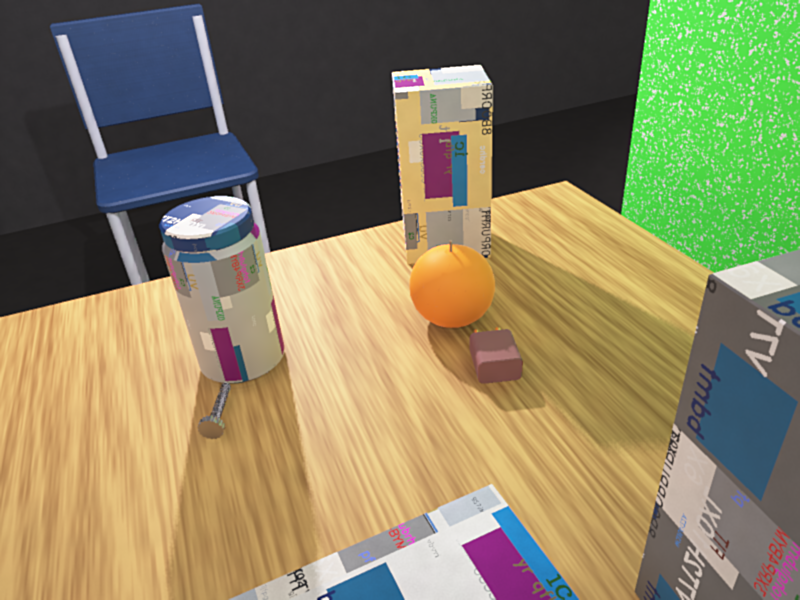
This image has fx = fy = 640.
The extra depth of the box at [444, 158] over the jar at [223, 288] is 133 millimeters.
The scene depth at the bolt at [213, 422] is 467 millimeters.
The depth of the charger at [495, 356] is 499 millimeters.
The surface at [243, 260] sits 471 millimeters from the camera.
The distance from the camera to the surface at [258, 185] is 2903 millimeters.
The scene depth at the surface at [291, 331] is 584 millimeters.
The estimated distance from the box at [444, 158] to the jar at [223, 288] is 251 millimeters.
